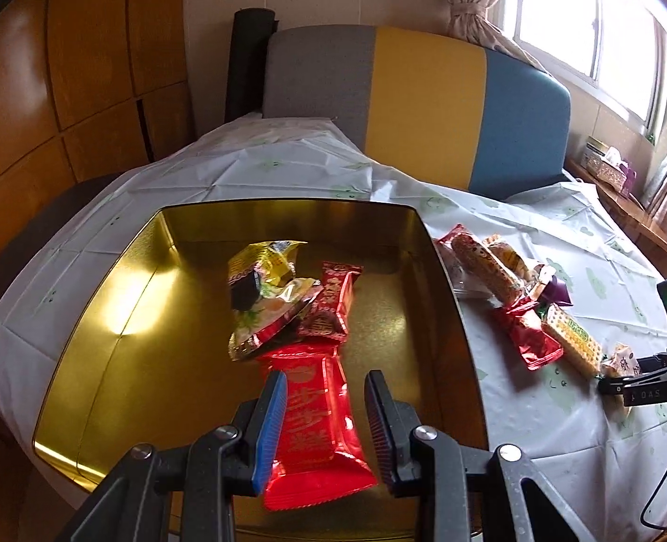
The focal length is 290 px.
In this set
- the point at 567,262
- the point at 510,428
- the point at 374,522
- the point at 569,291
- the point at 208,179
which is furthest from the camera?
the point at 208,179

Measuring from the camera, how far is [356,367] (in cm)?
20.0

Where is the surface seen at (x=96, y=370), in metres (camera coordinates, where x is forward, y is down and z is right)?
(0.165, 0.075, -0.193)

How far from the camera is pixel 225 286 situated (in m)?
0.254

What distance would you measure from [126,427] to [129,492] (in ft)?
0.517

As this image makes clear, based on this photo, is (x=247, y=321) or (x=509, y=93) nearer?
(x=247, y=321)

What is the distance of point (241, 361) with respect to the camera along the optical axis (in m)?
0.198

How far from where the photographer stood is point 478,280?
0.255 meters

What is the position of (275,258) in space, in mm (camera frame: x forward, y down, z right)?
(230, -10, -47)

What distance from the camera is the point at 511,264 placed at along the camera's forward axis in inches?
11.05

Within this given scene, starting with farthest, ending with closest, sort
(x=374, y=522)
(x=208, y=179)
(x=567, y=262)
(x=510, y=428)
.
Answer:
(x=208, y=179) > (x=567, y=262) > (x=510, y=428) > (x=374, y=522)

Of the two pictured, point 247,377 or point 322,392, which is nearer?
point 322,392

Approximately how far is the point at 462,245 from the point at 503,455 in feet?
0.782

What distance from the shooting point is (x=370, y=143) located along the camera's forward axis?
0.894 metres

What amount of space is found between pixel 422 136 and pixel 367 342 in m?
0.852

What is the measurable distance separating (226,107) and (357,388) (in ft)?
3.898

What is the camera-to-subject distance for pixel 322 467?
0.131m

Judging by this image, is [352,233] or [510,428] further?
[352,233]

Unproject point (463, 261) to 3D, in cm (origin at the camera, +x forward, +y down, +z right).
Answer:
(26.6, -1.1, 12.8)

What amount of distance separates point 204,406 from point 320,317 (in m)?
0.106

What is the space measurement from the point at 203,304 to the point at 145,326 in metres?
0.059

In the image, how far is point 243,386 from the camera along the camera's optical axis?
0.604 feet

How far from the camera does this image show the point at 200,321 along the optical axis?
0.223 metres
